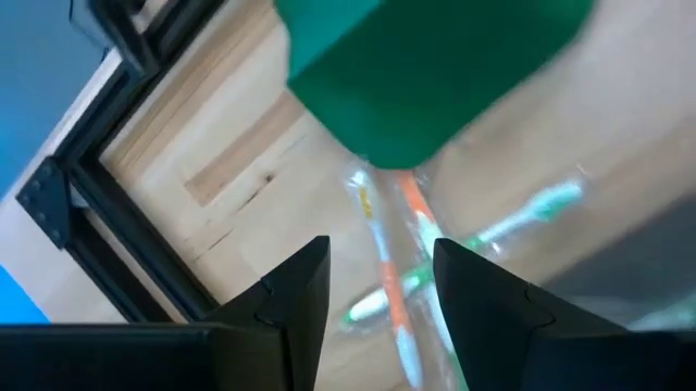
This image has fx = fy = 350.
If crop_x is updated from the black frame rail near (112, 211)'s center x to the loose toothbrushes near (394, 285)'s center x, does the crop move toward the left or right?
right

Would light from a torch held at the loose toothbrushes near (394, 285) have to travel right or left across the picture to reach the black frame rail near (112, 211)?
left

